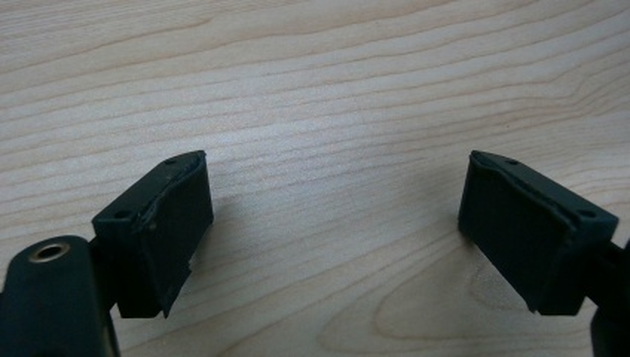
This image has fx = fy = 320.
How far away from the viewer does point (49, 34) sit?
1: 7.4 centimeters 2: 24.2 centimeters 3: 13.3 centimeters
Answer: 3
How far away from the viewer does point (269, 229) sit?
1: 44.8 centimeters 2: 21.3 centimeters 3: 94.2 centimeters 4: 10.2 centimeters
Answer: 4
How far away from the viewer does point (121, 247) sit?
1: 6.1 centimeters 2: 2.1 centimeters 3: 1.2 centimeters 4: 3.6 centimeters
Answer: 1
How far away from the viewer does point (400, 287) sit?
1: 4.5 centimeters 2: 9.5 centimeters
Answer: 2
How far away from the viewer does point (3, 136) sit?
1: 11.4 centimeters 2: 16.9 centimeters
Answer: 1
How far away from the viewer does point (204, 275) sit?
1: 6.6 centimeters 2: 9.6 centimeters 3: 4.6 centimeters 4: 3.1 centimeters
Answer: 2
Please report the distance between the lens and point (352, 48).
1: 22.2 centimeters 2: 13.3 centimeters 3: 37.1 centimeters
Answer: 2
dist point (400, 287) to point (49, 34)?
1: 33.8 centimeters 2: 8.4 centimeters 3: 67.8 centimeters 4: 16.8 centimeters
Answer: 4
